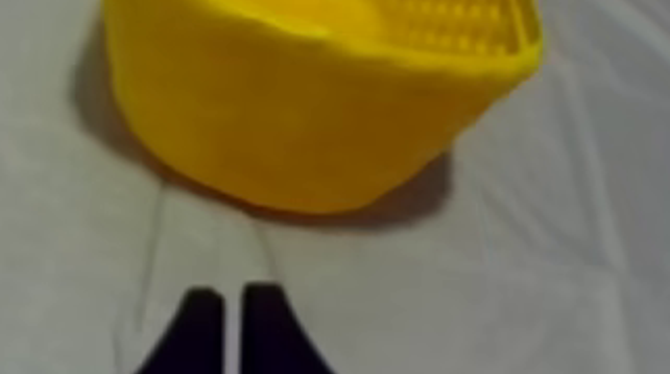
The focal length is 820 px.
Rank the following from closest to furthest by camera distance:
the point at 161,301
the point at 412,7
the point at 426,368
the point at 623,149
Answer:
the point at 161,301 → the point at 426,368 → the point at 412,7 → the point at 623,149

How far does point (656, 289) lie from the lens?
406 millimetres

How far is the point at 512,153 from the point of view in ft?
1.417

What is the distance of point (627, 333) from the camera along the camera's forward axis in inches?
14.88

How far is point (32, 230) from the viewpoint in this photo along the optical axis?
11.79 inches

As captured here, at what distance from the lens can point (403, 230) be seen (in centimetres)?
36.8

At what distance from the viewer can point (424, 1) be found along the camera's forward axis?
432mm

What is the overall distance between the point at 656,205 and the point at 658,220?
0.012 m

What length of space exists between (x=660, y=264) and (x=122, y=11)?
309mm

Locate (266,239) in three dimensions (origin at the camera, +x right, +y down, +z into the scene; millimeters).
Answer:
(-29, 22, 339)

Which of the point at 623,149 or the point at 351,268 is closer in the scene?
the point at 351,268

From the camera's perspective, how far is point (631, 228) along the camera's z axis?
0.429 metres

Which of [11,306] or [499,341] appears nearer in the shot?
[11,306]

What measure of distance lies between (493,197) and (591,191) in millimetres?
71

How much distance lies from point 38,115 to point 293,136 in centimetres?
11.7

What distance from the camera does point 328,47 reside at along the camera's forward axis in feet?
0.865

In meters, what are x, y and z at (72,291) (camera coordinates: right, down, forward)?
(-0.097, 0.040, 0.290)

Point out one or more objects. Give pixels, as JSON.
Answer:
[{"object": "basket", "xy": [320, 5]}]
